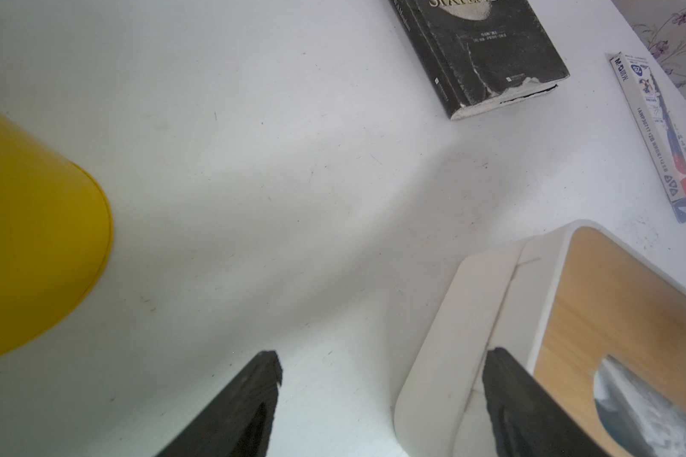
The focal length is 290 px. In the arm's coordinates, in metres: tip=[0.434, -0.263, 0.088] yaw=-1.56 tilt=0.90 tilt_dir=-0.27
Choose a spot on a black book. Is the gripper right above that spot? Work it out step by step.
Black book: at (481, 44)
Where the gripper would land: (340, 346)
Error right in the image ≈ 0.113 m
Error up in the image ≈ 0.231 m
Image right, in the arm's axes = (cos(yaw), sin(yaw)) = (cos(-1.56), sin(-1.56)) = (0.011, -1.000)
Image up, in the arm's axes = (-sin(yaw), cos(yaw)) = (1.000, 0.011)
Move = error right × image right + error up × image up = 0.113 × (0.011, -1.000) + 0.231 × (1.000, 0.011) = (0.232, -0.110) m
New position = tip + move = (0.434, -0.263) + (0.232, -0.110) = (0.666, -0.373) m
Distance to move = √(0.232² + (-0.110)²) = 0.257 m
Lined up (within 0.02 m)? 0.257 ≥ 0.02, so no
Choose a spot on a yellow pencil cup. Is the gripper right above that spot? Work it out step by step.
Yellow pencil cup: at (45, 221)
Where the gripper would land: (340, 346)
Error right in the image ≈ -0.118 m
Error up in the image ≈ 0.043 m
Image right, in the arm's axes = (cos(yaw), sin(yaw)) = (cos(-1.56), sin(-1.56)) = (0.011, -1.000)
Image up, in the arm's axes = (-sin(yaw), cos(yaw)) = (1.000, 0.011)
Move = error right × image right + error up × image up = -0.118 × (0.011, -1.000) + 0.043 × (1.000, 0.011) = (0.042, 0.118) m
New position = tip + move = (0.434, -0.263) + (0.042, 0.118) = (0.476, -0.145) m
Distance to move = √(0.042² + 0.118²) = 0.125 m
Lined up (within 0.02 m)? 0.125 ≥ 0.02, so no
